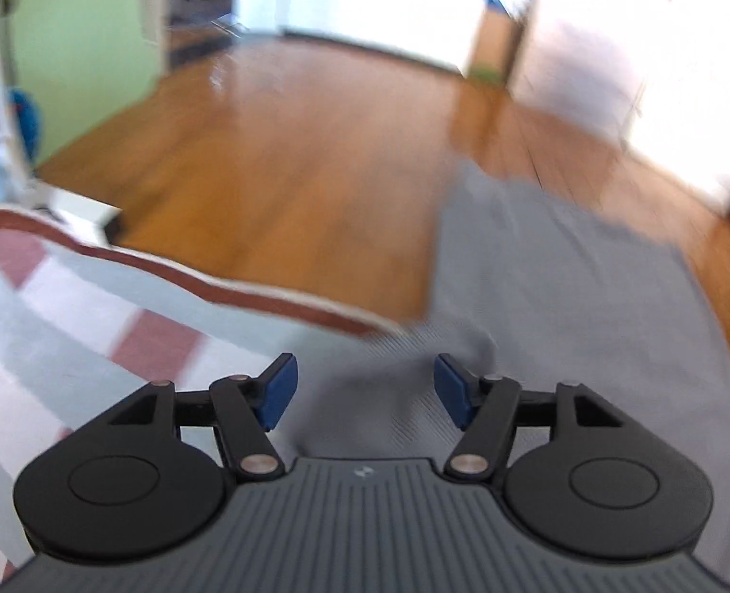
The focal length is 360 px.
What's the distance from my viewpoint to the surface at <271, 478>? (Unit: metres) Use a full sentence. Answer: The range from the camera to the surface at <271, 478> is 0.058 metres.
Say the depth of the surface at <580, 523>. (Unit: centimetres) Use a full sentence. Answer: The estimated depth of the surface at <580, 523> from the camera is 4.1 centimetres.
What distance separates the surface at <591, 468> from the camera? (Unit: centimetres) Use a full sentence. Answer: The estimated depth of the surface at <591, 468> from the camera is 5.3 centimetres.
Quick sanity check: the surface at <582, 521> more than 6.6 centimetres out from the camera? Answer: no
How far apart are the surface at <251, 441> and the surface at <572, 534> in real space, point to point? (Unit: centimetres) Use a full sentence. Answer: The 3D distance between the surface at <251, 441> and the surface at <572, 534> comes to 6.5 centimetres.
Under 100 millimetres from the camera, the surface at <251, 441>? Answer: yes
